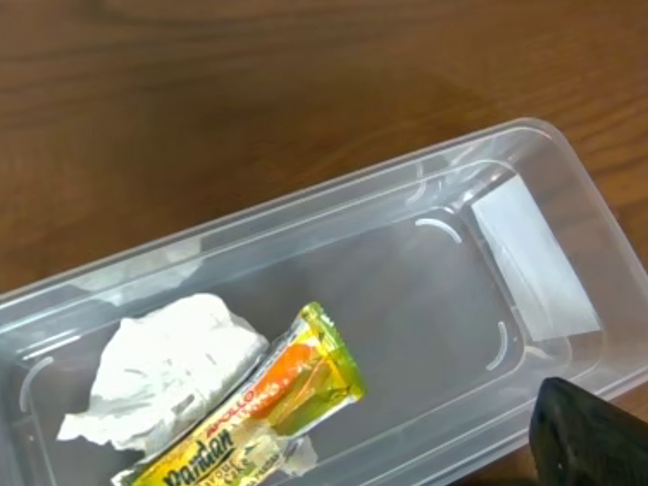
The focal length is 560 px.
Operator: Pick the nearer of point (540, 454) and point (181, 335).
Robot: Point (540, 454), it seems.
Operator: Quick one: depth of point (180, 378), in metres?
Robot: It's about 0.285 m away.
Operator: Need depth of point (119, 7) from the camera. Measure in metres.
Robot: 0.370 m or so.
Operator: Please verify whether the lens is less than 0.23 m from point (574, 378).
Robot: No.
